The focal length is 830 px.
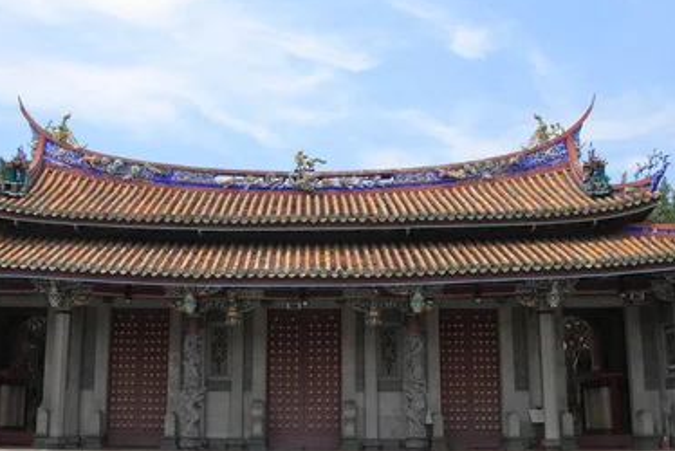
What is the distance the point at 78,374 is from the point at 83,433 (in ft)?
4.28

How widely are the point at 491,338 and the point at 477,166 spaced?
4.66m

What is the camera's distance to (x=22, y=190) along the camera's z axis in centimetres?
1885

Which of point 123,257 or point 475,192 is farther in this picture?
point 475,192

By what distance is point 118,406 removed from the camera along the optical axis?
18560 mm

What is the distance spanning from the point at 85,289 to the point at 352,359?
603 centimetres

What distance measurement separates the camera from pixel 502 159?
70.0 ft

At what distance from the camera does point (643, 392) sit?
1841 cm

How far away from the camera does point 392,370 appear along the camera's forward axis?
1874 centimetres

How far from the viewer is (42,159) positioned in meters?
20.7

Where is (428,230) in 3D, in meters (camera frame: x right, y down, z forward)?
(2.05, 0.10, 18.91)

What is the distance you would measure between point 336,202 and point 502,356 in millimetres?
5404

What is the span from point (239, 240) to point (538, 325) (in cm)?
688

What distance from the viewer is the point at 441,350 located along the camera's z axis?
19.0m

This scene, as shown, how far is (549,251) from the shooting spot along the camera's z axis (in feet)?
58.6

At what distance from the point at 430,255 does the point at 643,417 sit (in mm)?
5686

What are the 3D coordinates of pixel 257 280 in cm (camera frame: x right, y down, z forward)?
(-160, 110, 1657)

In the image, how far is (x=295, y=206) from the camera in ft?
66.8

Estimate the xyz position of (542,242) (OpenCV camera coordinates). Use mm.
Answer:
(4503, 373, 18595)

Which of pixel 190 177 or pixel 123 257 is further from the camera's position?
pixel 190 177
